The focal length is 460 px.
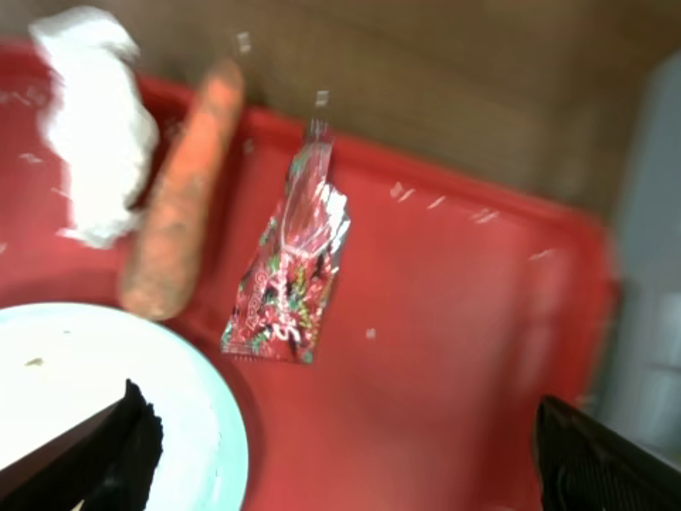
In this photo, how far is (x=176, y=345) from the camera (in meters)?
0.239

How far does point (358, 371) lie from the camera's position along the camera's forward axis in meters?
0.289

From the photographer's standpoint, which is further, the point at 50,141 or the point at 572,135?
the point at 572,135

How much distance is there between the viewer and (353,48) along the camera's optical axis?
266 mm

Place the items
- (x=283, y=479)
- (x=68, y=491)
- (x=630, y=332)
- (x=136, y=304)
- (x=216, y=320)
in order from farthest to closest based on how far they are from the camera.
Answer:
(x=630, y=332)
(x=283, y=479)
(x=216, y=320)
(x=136, y=304)
(x=68, y=491)

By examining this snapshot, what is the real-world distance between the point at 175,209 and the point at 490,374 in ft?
0.755

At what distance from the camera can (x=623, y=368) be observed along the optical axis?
306 mm

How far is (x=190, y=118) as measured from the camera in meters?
0.218

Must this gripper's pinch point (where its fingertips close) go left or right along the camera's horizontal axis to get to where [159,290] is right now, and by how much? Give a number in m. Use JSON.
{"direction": "left", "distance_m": 0.086}

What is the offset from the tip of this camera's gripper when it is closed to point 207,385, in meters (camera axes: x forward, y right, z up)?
(0.154, -0.072, -0.036)

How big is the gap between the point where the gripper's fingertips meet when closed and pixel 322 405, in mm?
199

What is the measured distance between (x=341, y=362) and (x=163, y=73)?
0.191 meters

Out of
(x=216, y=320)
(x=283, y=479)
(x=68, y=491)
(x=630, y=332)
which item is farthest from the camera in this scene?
(x=630, y=332)

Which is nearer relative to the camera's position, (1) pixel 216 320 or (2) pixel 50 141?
(2) pixel 50 141

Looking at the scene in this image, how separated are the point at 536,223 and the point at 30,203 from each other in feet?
0.972

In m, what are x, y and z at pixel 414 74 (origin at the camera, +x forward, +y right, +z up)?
(0.277, 0.045, 0.109)

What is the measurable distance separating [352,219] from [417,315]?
0.250ft

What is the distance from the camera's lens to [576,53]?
306 millimetres

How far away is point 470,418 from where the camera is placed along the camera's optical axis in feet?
1.035

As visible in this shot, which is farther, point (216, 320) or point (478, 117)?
point (478, 117)

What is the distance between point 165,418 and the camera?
0.255 m

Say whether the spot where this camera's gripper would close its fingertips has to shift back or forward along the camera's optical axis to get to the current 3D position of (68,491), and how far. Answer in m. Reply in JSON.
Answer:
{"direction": "back", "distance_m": 0.027}

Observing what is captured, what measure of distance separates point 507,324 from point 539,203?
0.276ft

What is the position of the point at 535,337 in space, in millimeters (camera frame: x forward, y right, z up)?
(322, 138, -58)

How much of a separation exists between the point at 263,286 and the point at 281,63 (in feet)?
0.409

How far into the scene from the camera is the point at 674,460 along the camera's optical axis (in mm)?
271

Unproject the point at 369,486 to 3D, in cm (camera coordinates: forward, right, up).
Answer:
(30.1, 1.9, -15.2)
